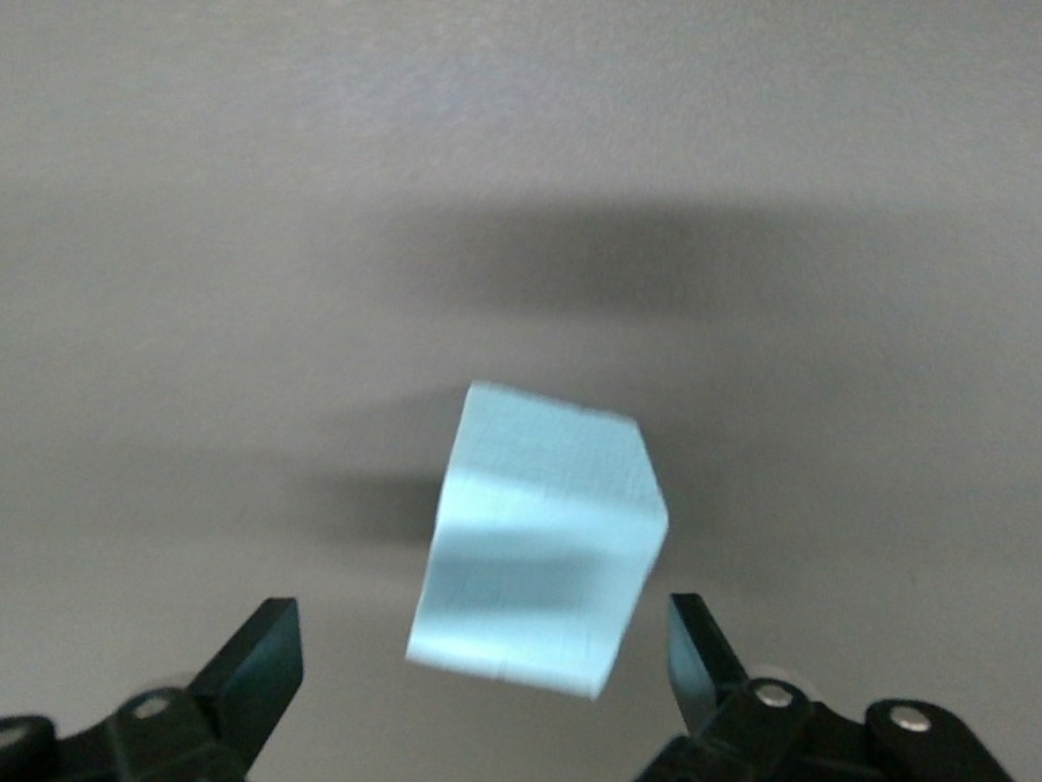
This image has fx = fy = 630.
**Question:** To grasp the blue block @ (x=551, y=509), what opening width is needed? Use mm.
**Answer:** 55 mm

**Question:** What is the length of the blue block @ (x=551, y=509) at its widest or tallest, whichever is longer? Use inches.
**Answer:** 3.3 in

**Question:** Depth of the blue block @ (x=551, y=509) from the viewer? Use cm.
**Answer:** 15.4 cm

